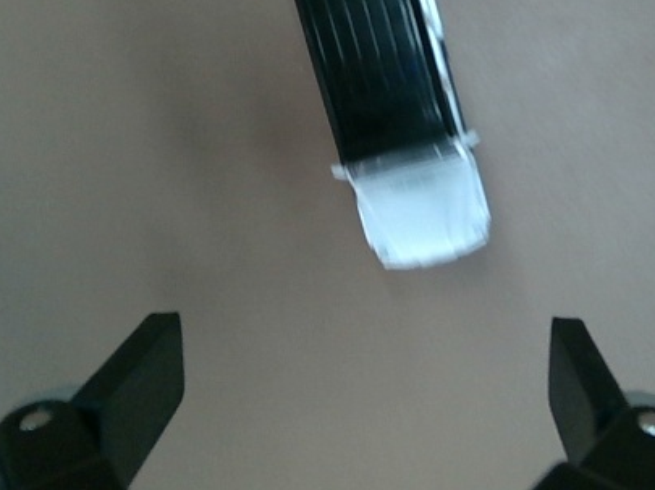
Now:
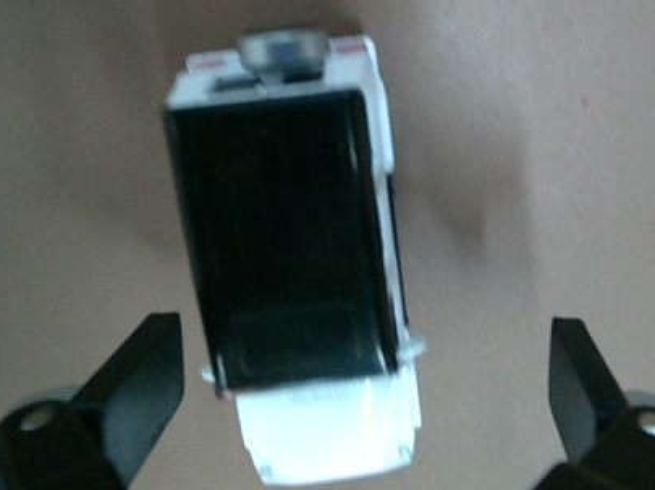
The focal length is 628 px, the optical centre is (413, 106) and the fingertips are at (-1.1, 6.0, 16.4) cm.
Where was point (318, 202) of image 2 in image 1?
[389, 28]
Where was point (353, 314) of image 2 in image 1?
[421, 100]
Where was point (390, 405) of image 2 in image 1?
[460, 186]
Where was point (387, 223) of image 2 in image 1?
[438, 49]
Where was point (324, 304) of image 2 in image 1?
[402, 95]
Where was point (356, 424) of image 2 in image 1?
[439, 205]
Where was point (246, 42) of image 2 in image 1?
out of view
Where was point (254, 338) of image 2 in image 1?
[361, 121]
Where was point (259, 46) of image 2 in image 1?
out of view
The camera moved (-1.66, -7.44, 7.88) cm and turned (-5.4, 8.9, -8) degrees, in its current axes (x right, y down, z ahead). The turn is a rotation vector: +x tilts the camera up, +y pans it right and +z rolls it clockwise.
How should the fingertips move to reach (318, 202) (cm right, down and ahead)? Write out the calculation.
In image 1: (389, 28)
Lens distortion: small
Without the rotation = (389, 28) rotated by (5.4, -8.9, 8) degrees = (305, -44)
Parallax in y = -44 - 202 = -246 px
Pixels from centre = -44 - 106 = -150 px
Depth = (focal length * move down - pixels from centre * move ahead) / parallax = (628 * (-7.44) - (-150) * 7.88) / (-246) = (-4672.32 - (-1182)) / (-246) = -3490.32 / (-246) = 14.2 cm
Right of the camera = (x - centre x) * depth / focal length = (318 - 413) * 14.2 / 628 = -2.1 cm
Down from the camera = (y - centre y) * depth / focal length = (202 - 106) * 14.2 / 628 = 2.2 cm
Offset = (right, down, depth) - fingertips = (-2.1, 2.2, 14.2) - (-1.1, 6.0, 16.4) = (-1.0, -3.8, -2.2) cm
Between the fingers? no
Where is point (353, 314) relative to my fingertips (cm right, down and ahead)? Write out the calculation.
In image 1: (421, 100)
Lens distortion: small
Without the rotation = (421, 100) rotated by (5.4, -8.9, 8) degrees = (328, 35)
Parallax in y = 35 - 314 = -279 px
Pixels from centre = 35 - 106 = -71 px
Depth = (focal length * move down - pixels from centre * move ahead) / parallax = (628 * (-7.44) - (-71) * 7.88) / (-279) = (-4672.32 - (-559.48)) / (-279) = -4112.84 / (-279) = 14.7 cm
Right of the camera = (x - centre x) * depth / focal length = (353 - 413) * 14.7 / 628 = -1.4 cm
Down from the camera = (y - centre y) * depth / focal length = (314 - 106) * 14.7 / 628 = 4.9 cm
Offset = (right, down, depth) - fingertips = (-1.4, 4.9, 14.7) - (-1.1, 6.0, 16.4) = (-0.3, -1.1, -1.7) cm
Between the fingers? maybe
